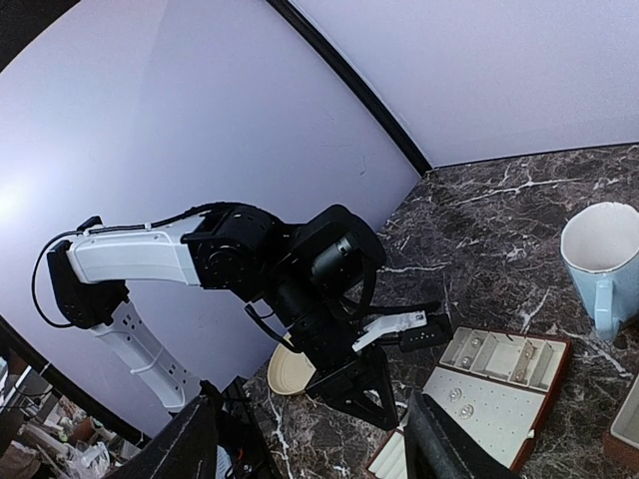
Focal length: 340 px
1. depth of pixel (42,200)
A: 57 cm
B: 126 cm
A: 57 cm
2. What's the depth of pixel (332,129) in this frame?
A: 169 cm
B: 81 cm
B: 81 cm
3. Of pixel (373,56) and pixel (176,380), which is a longer way from the camera?
A: pixel (373,56)
B: pixel (176,380)
A: pixel (373,56)
